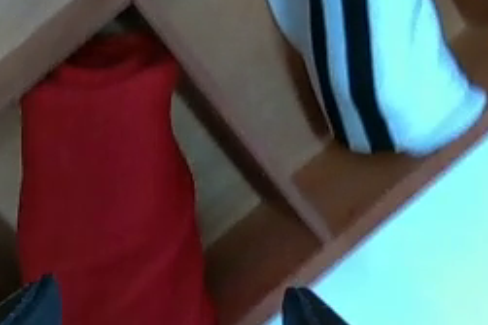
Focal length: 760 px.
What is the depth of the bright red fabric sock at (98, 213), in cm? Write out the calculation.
Actual size ≈ 4.5 cm
Edges: (18, 226), (193, 199)
Apparent size = √((193 - 18)² + (226 - 199)²) = 177 px
Distance from the camera = focal length × actual size / apparent size = 760 × 4.5 / 177 = 19.3 cm
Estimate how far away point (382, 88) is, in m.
0.198
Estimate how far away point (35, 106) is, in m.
0.174
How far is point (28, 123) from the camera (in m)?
0.178
